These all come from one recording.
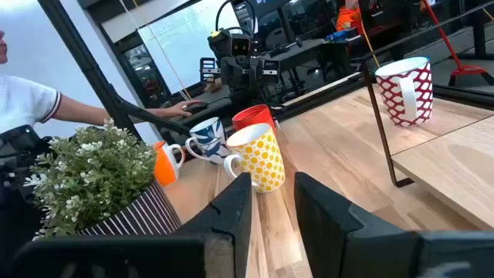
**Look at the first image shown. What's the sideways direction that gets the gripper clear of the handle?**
left

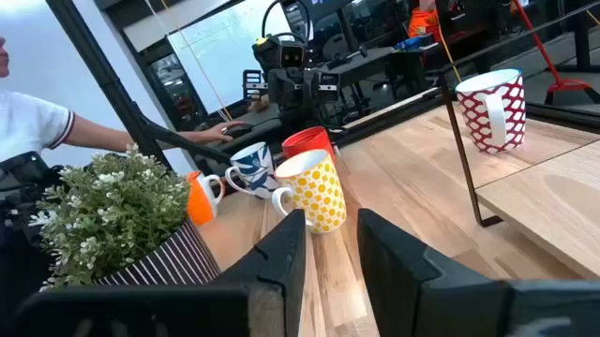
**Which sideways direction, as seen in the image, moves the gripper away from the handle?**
left

